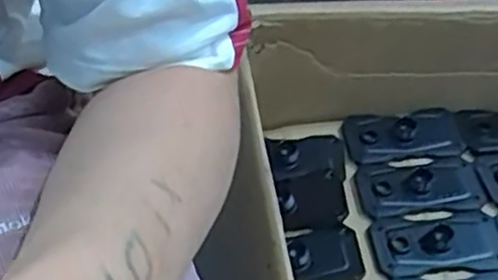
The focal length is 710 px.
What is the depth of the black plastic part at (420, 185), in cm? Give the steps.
Endpoints: (356, 192), (479, 181)
True size ≈ 11.3 cm
Apparent size = √((479 - 356)² + (192 - 181)²) = 123 px
Distance from the camera = focal length · true size / apparent size = 710 · 11.3 / 123 = 65.2 cm
